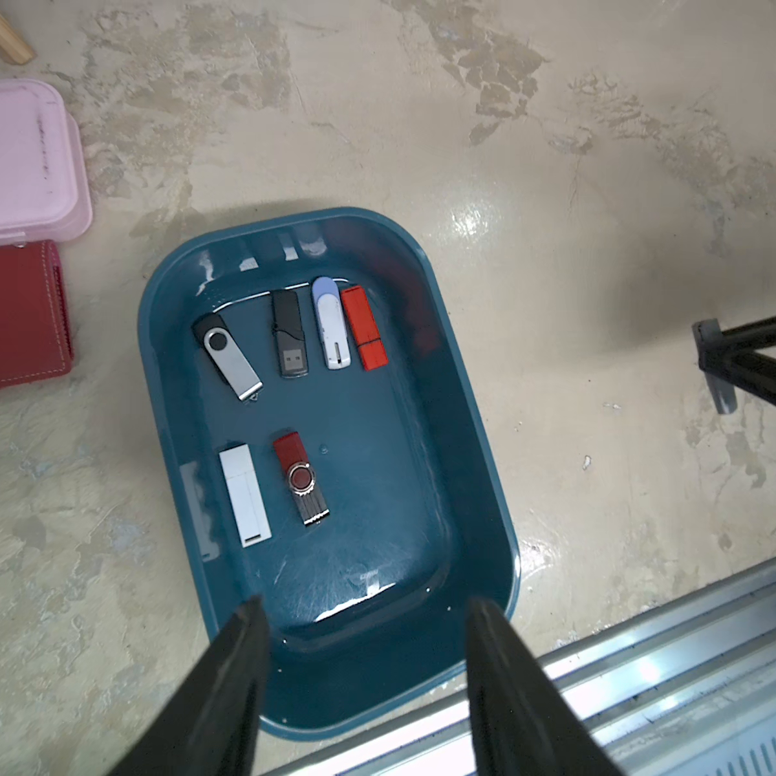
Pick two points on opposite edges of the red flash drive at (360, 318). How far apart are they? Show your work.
Real size ≈ 5.6 cm
Edge pixels: (349, 287), (377, 367)
Size in the image = sqrt((377 - 349)^2 + (367 - 287)^2) = 85 px
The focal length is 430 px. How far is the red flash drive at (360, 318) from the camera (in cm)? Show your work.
Depth = focal length * real size / size in the image = 430 * 5.6 / 85 = 28.3 cm
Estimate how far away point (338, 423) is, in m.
0.292
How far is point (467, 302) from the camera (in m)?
0.331
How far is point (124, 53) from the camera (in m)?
0.303
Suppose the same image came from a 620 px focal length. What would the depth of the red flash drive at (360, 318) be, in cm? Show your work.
Depth = focal length * real size / size in the image = 620 * 5.6 / 85 = 40.8 cm
